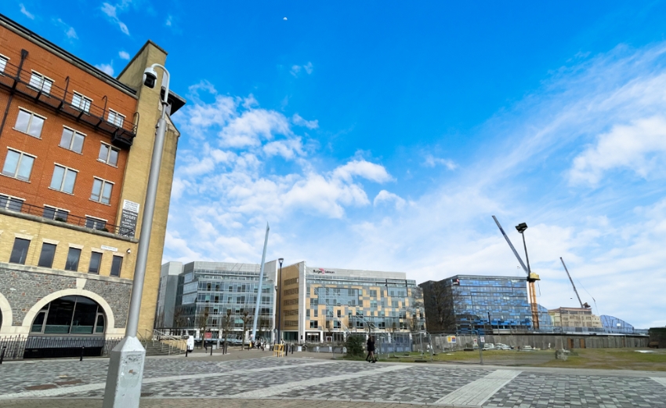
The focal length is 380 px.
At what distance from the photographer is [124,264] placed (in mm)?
32219

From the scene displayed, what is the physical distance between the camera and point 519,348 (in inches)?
1939

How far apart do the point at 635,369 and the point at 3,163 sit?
43079 millimetres

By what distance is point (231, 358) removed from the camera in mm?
29734

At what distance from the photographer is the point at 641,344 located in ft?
200

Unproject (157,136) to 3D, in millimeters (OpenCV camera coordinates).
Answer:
(-4039, -1538, 8633)

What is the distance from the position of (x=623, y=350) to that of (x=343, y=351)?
34.2m

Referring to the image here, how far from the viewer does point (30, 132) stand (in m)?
30.0

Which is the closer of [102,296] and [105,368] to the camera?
[105,368]

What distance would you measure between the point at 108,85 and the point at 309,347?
128 feet

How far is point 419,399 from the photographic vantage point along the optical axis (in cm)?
1048

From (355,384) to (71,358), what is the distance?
23242 mm

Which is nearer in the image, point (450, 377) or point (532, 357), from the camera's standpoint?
point (450, 377)

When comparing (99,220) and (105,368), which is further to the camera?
(99,220)

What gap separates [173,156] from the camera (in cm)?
4297

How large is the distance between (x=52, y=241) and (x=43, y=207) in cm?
387

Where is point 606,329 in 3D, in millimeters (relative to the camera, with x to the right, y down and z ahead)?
(50810, 23188, 69750)

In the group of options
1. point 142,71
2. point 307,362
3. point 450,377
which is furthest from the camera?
point 142,71

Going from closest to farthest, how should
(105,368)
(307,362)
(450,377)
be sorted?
1. (450,377)
2. (105,368)
3. (307,362)

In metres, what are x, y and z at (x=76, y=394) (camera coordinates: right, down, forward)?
(-7.62, 5.64, 11.16)

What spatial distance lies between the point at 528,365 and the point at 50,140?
3914 cm

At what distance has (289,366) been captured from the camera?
21828 mm

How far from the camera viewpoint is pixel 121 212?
34.8m
